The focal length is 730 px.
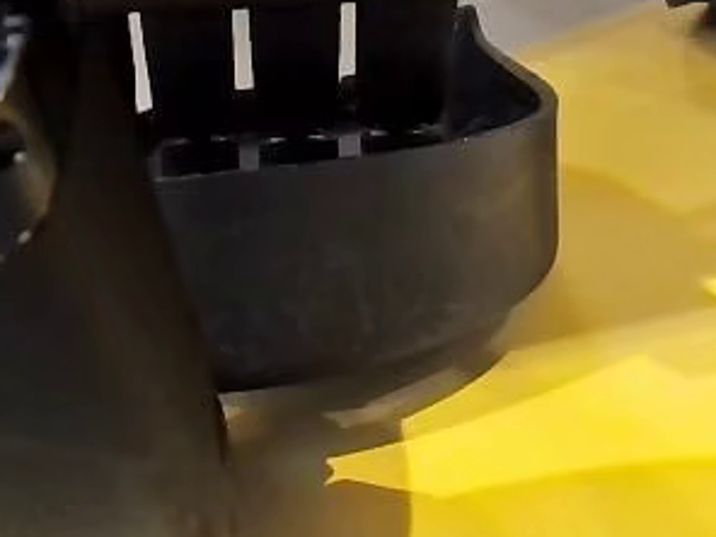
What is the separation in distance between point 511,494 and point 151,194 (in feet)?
0.225

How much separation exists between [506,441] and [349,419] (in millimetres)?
28

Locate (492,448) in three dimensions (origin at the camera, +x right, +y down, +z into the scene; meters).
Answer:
(0.019, 0.026, 0.118)

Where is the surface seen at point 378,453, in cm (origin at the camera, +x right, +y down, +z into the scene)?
(0.3, 2.9, 12.4)

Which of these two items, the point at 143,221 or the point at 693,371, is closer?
the point at 143,221

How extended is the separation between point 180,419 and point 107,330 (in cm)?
1.4

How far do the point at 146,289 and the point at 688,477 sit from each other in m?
0.075

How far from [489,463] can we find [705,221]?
0.261ft

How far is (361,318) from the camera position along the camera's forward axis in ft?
0.364

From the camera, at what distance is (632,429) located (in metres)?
0.114

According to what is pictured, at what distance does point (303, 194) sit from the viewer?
10.1 cm

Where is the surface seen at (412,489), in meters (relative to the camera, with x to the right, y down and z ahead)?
(0.007, 0.032, 0.115)

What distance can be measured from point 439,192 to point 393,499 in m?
0.045

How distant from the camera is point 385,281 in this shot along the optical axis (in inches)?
4.29

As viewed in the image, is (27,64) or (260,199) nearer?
(27,64)

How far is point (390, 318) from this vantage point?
112 mm

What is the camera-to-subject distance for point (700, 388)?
11.9 centimetres

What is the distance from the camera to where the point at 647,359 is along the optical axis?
0.128m

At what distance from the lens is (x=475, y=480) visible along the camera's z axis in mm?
113

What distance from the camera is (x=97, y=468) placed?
62mm

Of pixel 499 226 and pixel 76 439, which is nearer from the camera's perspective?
pixel 76 439
